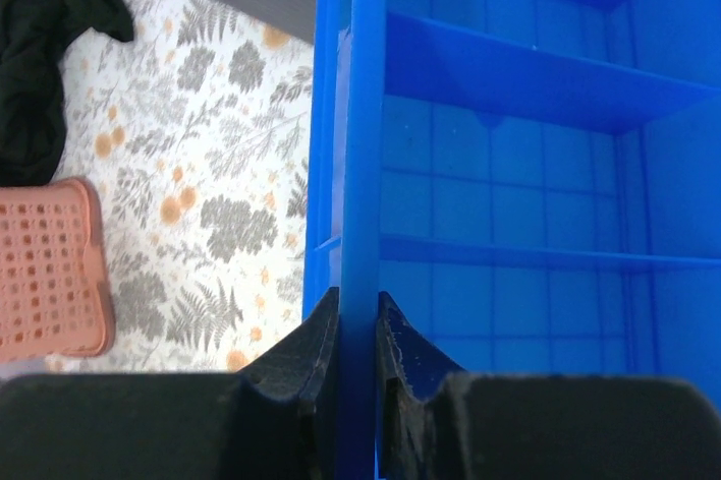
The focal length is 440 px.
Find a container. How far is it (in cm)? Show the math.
Position in the image: (15, 277)
Edges: (6, 188), (21, 358)
Size in pixels = sqrt((21 - 6)**2 + (358 - 188)**2) = 171 px
Real size ~ 23.5 cm
Depth = focal length * real size / size in pixels = 440 * 23.5 / 171 = 60.5 cm
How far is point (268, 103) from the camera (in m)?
0.541
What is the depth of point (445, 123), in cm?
22.3
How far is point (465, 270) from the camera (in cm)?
21.3
